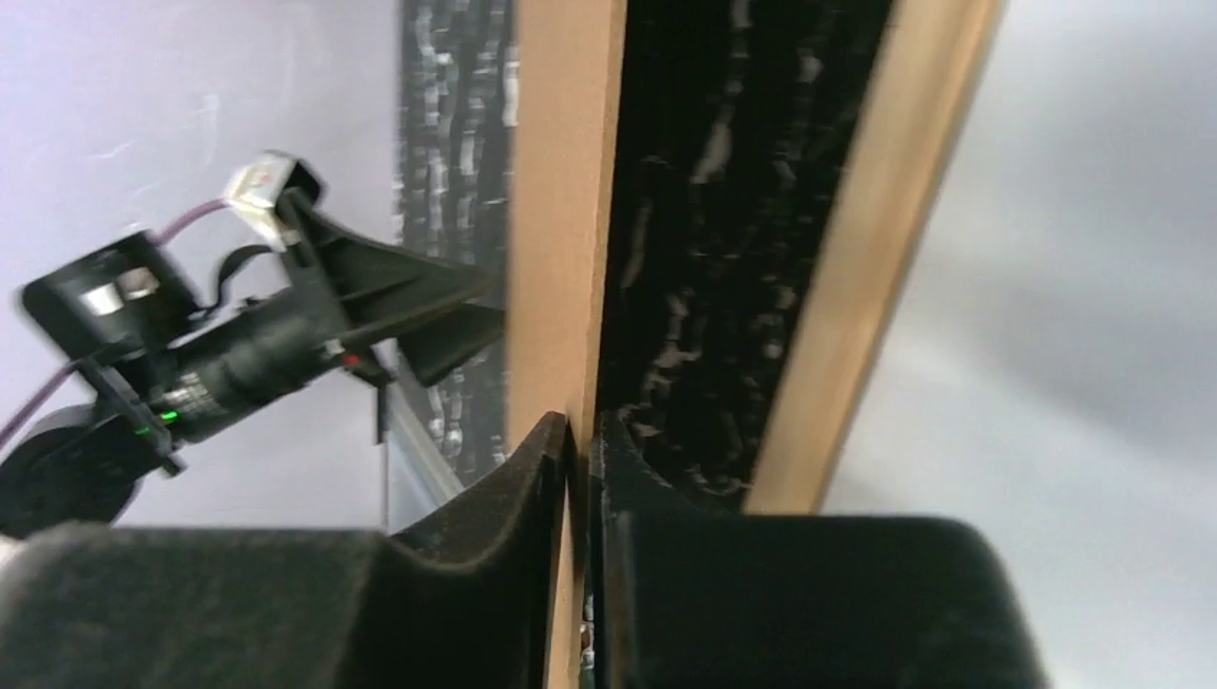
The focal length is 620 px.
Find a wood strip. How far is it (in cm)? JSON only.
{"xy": [936, 42], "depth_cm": 16.7}
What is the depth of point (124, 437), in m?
0.331
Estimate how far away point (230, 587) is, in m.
0.031
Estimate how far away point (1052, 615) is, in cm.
18.1
